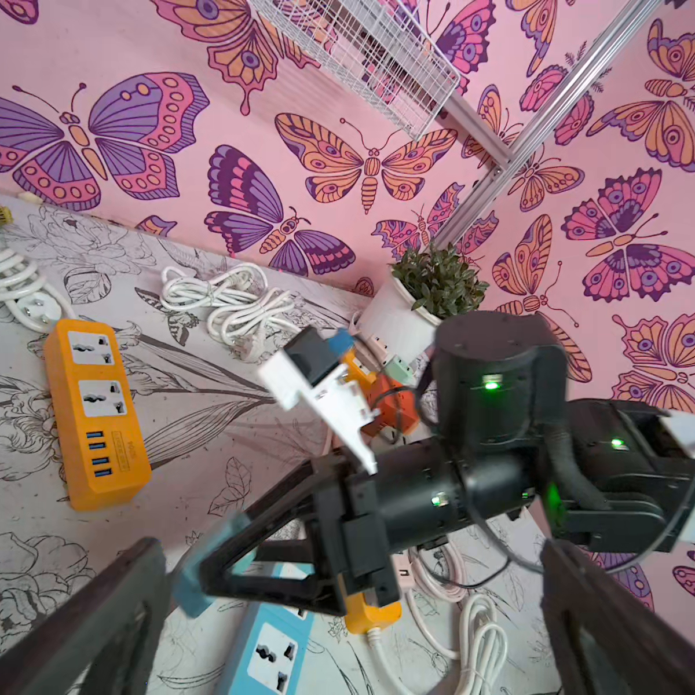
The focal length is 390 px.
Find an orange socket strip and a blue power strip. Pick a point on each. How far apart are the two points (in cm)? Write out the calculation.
Orange socket strip: at (106, 467), depth ≈ 30.2 cm
Blue power strip: at (273, 635), depth ≈ 29.9 cm
Gap in the image plane ≈ 17.6 cm
Depth gap = 30.2 − 29.9 = 0.3 cm
Distance = √(gap in the image plane² + depth gap²) = √(17.6² + 0.3²) = 17.6 cm
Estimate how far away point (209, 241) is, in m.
0.651
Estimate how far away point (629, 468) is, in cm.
19.9
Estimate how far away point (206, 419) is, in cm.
42.4
